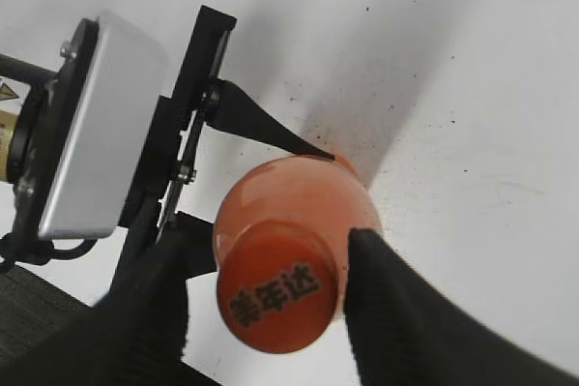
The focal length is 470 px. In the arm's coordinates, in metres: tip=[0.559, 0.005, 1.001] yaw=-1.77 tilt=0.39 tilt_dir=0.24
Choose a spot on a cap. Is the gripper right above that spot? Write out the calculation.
Cap: at (278, 298)
Going straight down, the gripper lands at: (267, 267)
Offset right in the image ~ 0.004 m
Offset up in the image ~ -0.003 m
Image right, in the arm's axes = (cos(yaw), sin(yaw)) = (cos(-1.77), sin(-1.77)) = (-0.198, -0.980)
Image up, in the arm's axes = (-sin(yaw), cos(yaw)) = (0.980, -0.198)
Move = offset right * image right + offset up * image up = 0.004 * (-0.198, -0.980) + (-0.003) * (0.980, -0.198) = (-0.004, -0.003) m
Goal = tip + move = (0.559, 0.005) + (-0.004, -0.003) = (0.555, 0.002) m
Distance to move = sqrt((-0.004)**2 + (-0.003)**2) = 0.005 m
Lined up (within 0.02 m)? 0.005 < 0.02, so yes
